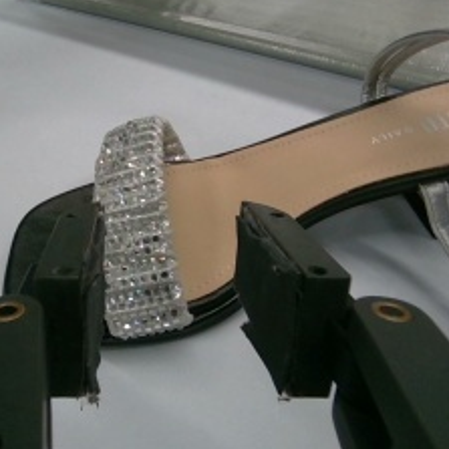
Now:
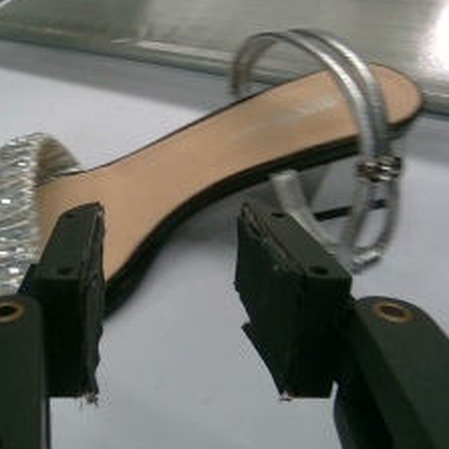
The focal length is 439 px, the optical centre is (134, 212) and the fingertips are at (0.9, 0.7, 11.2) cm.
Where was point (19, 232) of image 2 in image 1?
[150, 223]
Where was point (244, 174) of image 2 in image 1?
[389, 182]
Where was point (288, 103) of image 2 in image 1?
[439, 109]
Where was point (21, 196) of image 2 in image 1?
[152, 184]
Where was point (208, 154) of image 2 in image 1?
[343, 155]
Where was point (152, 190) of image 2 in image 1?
[274, 189]
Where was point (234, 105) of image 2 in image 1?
[371, 105]
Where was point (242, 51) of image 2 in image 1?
[393, 48]
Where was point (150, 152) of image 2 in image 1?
[269, 146]
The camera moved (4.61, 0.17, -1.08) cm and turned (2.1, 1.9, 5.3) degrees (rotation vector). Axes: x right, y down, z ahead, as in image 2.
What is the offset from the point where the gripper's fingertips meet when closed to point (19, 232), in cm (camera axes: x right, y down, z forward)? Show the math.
Match in image 1: (150, 223)
Lens distortion: small
With the camera's turn undone = (150, 223) rotated by (-2.1, -1.9, -5.3) degrees = (137, 238)
Shift in x = 137 - 19 = 118 px
Pixels from centre = 137 - 134 = 3 px
Depth = (focal length * move right - pixels from centre * move ahead) / shift = (439 * 4.61 - 3 * (-1.08)) / 118 = (2023.79 - (-3.24)) / 118 = 2027.03 / 118 = 17.2 cm
Right of the camera = (x - centre x) * depth / focal length = (19 - 134) * 17.2 / 439 = -4.5 cm
Down from the camera = (y - centre y) * depth / focal length = (232 - 212) * 17.2 / 439 = 0.8 cm
Offset = (right, down, depth) - fingertips = (-4.5, 0.8, 17.2) - (0.9, 0.7, 11.2) = (-5.4, 0.1, 6.0) cm
Between the fingers? no
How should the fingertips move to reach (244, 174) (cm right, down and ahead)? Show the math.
Match in image 1: (389, 182)
Lens distortion: small
With the camera's turn undone = (389, 182) rotated by (-2.1, -1.9, -5.3) degrees = (366, 176)
Shift in x = 366 - 244 = 122 px
Pixels from centre = 366 - 134 = 232 px
Depth = (focal length * move right - pixels from centre * move ahead) / shift = (439 * 4.61 - 232 * (-1.08)) / 122 = (2023.79 - (-250.56)) / 122 = 2274.35 / 122 = 18.6 cm
Right of the camera = (x - centre x) * depth / focal length = (244 - 134) * 18.6 / 439 = 4.7 cm
Down from the camera = (y - centre y) * depth / focal length = (174 - 212) * 18.6 / 439 = -1.6 cm
Offset = (right, down, depth) - fingertips = (4.7, -1.6, 18.6) - (0.9, 0.7, 11.2) = (3.8, -2.3, 7.4) cm
Between the fingers? no
